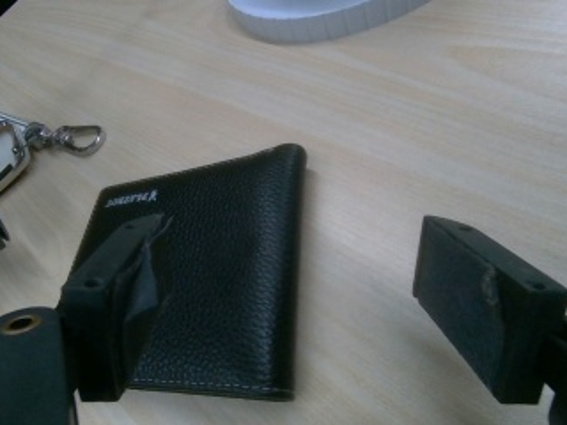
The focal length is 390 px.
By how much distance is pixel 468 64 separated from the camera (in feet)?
0.574

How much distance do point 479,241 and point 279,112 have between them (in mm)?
138

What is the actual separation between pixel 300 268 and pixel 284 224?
0.77 inches

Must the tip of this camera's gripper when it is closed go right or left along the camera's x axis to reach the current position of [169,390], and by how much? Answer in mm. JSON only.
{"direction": "left", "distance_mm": 41}

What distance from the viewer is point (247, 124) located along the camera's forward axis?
8.03 inches

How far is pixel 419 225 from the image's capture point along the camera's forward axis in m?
0.148

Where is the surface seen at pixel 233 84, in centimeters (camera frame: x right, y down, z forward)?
(-3.0, -7.6, 22.5)

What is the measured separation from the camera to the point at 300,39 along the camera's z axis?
0.219m

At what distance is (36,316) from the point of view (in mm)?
63

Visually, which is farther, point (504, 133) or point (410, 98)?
point (410, 98)

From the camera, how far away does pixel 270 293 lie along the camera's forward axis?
0.446 ft

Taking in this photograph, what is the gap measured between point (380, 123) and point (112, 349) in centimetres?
14.7

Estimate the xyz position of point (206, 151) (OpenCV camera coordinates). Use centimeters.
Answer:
(-4.2, -3.3, 20.5)

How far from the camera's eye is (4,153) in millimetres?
249

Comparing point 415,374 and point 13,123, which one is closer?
point 415,374

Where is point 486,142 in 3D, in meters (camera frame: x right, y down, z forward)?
(0.078, -0.027, 0.154)

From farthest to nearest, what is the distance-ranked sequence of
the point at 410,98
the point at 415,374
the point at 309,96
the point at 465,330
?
1. the point at 309,96
2. the point at 410,98
3. the point at 415,374
4. the point at 465,330

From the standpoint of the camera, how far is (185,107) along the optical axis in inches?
9.03

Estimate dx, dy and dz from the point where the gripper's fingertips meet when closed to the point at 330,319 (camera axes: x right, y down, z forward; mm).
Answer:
(16, 32, 28)

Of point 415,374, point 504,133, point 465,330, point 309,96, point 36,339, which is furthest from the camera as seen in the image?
point 309,96

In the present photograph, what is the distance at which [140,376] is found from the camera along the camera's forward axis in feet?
0.446

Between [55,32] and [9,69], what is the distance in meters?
0.058

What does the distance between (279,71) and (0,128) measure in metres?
0.197

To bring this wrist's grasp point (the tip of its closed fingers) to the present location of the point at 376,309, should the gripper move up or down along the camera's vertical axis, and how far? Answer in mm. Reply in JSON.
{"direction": "down", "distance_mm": 27}

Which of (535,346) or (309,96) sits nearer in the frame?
(535,346)

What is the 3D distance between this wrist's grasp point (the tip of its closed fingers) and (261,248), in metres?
0.034

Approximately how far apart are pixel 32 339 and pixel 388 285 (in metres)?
0.113
